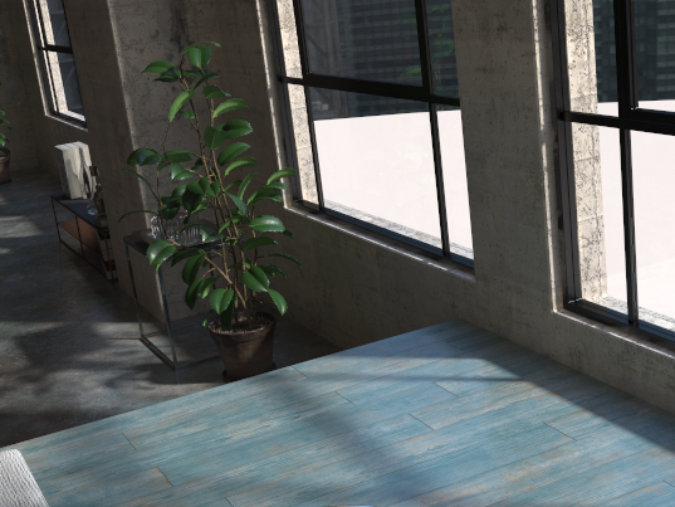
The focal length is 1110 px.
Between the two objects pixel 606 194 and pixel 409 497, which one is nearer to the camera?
pixel 409 497

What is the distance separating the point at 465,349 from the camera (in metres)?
3.93

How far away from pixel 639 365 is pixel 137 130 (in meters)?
3.33

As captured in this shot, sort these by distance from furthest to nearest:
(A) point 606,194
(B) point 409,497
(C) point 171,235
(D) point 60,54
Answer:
1. (D) point 60,54
2. (C) point 171,235
3. (A) point 606,194
4. (B) point 409,497

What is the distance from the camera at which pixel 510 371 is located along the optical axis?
3.68m

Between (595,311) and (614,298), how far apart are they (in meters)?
0.09

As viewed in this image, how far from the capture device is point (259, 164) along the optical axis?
5.83 meters

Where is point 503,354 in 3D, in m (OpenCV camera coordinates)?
(0.57, 0.35, 3.84)

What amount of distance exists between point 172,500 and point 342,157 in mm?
2331

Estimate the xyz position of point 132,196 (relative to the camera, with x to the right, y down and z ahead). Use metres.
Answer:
(-1.12, -0.31, 6.08)

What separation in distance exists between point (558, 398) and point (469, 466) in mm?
503

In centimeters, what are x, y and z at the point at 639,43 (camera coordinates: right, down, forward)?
(83, -58, 314)

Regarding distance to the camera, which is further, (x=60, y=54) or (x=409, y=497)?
(x=60, y=54)

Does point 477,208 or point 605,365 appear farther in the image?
point 477,208

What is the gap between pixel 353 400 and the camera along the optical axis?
3.60 meters

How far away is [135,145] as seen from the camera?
230 inches

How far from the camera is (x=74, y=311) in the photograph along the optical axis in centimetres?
652

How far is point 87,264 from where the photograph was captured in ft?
24.8

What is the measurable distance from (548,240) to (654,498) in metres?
1.07

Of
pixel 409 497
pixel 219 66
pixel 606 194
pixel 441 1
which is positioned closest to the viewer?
pixel 409 497

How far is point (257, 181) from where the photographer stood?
19.4 ft

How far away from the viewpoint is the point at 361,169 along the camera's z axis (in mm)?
4907

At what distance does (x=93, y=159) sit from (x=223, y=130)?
4.90m
